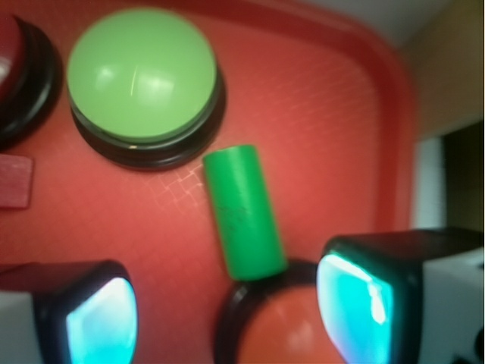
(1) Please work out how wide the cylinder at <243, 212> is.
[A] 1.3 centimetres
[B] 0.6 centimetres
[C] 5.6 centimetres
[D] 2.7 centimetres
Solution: D
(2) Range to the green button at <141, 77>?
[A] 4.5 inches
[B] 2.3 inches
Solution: A
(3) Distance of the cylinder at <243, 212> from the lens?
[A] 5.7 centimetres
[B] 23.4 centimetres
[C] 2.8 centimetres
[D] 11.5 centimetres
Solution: D
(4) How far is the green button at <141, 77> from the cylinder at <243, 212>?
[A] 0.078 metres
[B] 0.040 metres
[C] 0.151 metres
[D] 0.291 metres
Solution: A
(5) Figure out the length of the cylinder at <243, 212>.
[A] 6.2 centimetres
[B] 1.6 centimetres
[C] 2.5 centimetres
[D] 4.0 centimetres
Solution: A
